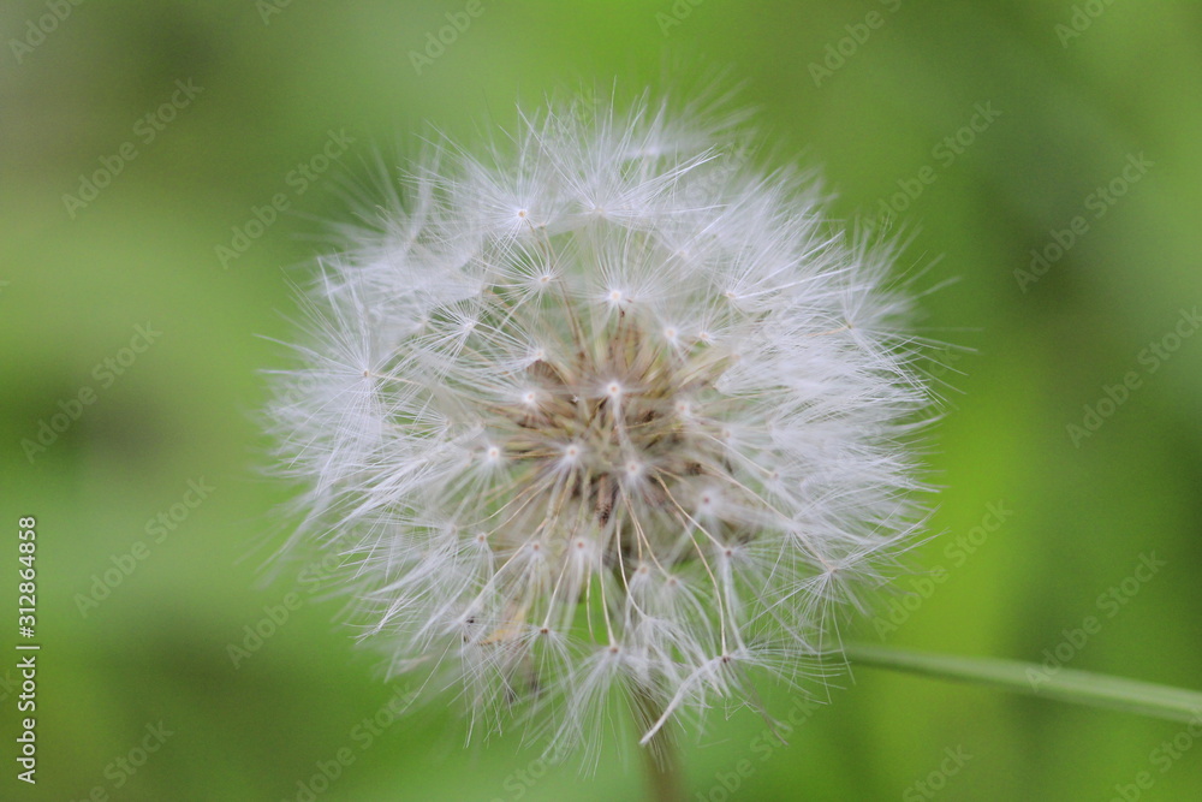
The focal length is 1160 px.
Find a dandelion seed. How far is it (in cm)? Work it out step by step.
Position in the image: (604, 422)
Edge pixels: (281, 451), (926, 393)
Apparent span = √((926 - 281)² + (451 - 393)²) = 648 px
Real span ≈ 4.3 cm
Distance from the camera = focal length × real span / apparent span = 1160 × 4.3 / 648 = 7.7 cm
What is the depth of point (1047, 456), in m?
0.102
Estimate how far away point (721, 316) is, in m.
0.078
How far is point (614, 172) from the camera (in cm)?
8.1
